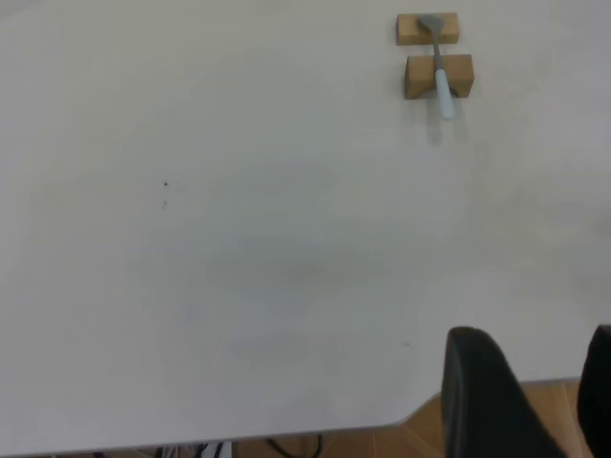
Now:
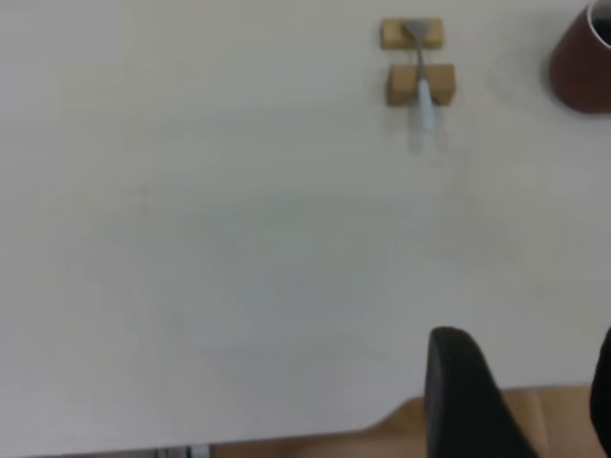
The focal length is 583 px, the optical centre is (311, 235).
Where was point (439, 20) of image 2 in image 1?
[455, 14]
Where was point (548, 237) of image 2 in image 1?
[575, 226]
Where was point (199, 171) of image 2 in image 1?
[212, 165]
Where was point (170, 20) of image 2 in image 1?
[185, 21]
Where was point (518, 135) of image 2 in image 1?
[540, 125]
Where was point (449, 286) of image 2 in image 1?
[472, 277]
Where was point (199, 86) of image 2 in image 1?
[213, 83]
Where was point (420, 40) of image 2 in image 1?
[436, 34]
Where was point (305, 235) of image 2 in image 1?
[320, 226]
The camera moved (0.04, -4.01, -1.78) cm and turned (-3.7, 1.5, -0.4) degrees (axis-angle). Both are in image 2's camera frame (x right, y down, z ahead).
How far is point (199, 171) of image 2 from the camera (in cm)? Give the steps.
Same point in image 1: (212, 165)
Lens distortion: small
Without the rotation = (212, 165) rotated by (3.7, -1.5, 0.4) degrees = (196, 125)
Shift in y = 125 - 171 = -46 px
Pixels from centre = 125 - 235 = -110 px
Depth = (focal length * move down - pixels from centre * move ahead) / shift = (583 * (-4.01) - (-110) * (-1.78)) / (-46) = (-2337.83 - 195.8) / (-46) = -2533.63 / (-46) = 55.1 cm
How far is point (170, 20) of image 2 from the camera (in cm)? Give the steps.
Same point in image 1: (185, 21)
Lens distortion: small
Without the rotation = (185, 21) rotated by (3.7, -1.5, 0.4) degrees = (167, -25)
Shift in y = -25 - 20 = -45 px
Pixels from centre = -25 - 235 = -260 px
Depth = (focal length * move down - pixels from centre * move ahead) / shift = (583 * (-4.01) - (-260) * (-1.78)) / (-45) = (-2337.83 - 462.8) / (-45) = -2800.63 / (-45) = 62.2 cm
